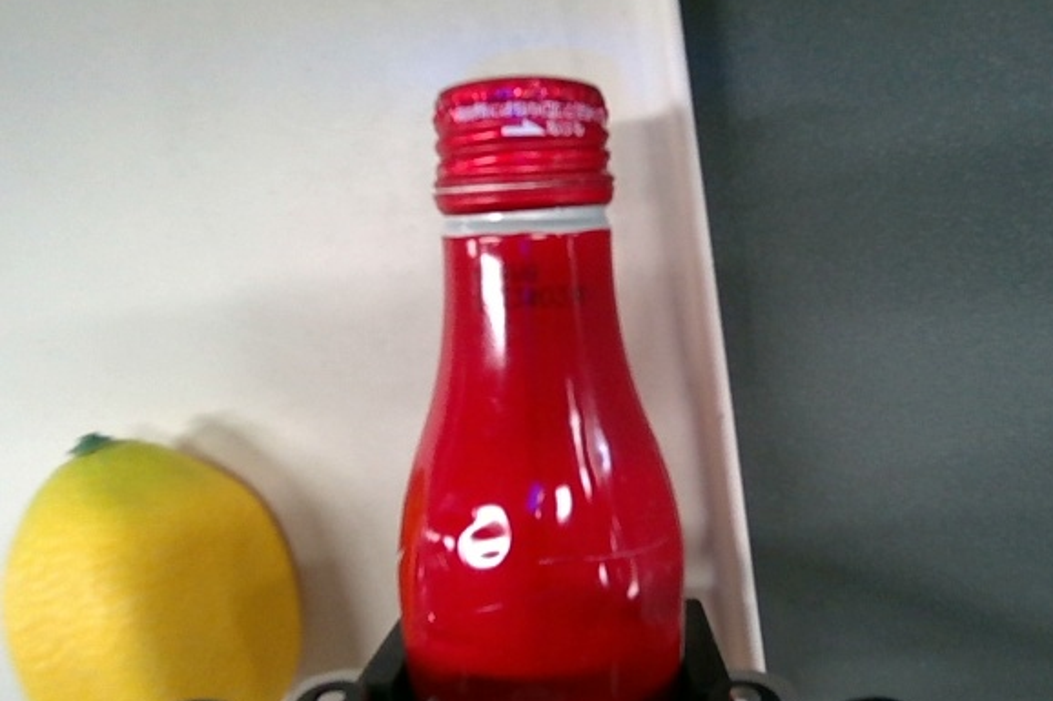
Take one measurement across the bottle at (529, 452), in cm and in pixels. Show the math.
Real span ≈ 3.6 cm
Edges: (418, 452), (658, 452)
Apparent span = 658 - 418 = 240 px
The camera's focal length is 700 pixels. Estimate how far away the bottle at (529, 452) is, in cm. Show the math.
Distance from the camera = focal length * real span / apparent span = 700 * 3.6 / 240 = 10.5 cm
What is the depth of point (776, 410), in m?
0.157
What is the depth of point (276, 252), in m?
0.164
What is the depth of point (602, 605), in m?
0.100
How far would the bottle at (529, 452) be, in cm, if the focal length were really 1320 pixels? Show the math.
Distance from the camera = focal length * real span / apparent span = 1320 * 3.6 / 240 = 19.8 cm
